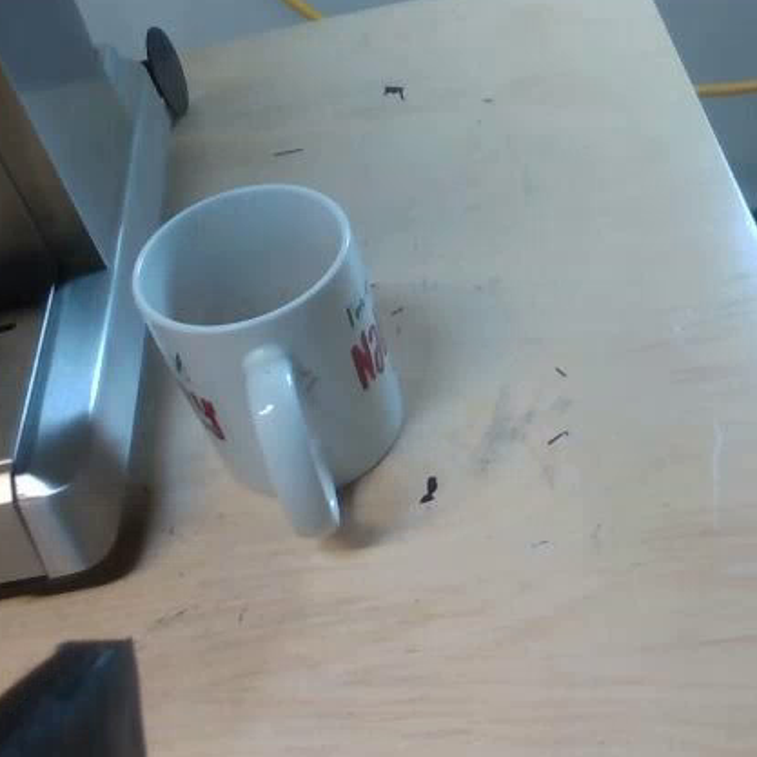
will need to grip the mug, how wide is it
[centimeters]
7.6 centimeters.

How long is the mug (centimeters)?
12.2 centimeters.

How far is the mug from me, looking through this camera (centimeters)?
45.3 centimeters.

